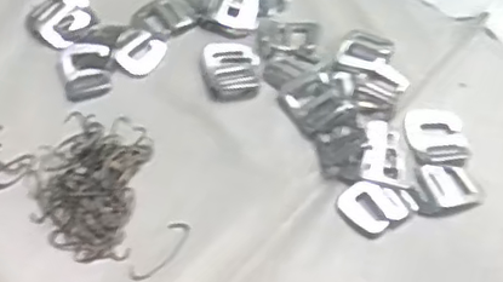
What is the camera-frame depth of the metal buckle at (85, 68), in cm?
53.2
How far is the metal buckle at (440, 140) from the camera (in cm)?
49.5
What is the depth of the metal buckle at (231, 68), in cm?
53.1
